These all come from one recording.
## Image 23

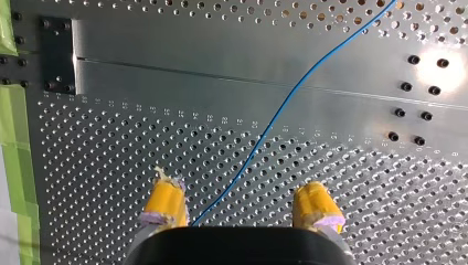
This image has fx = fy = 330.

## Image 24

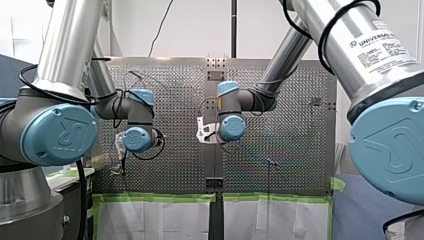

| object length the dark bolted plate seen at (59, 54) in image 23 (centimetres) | 10 |
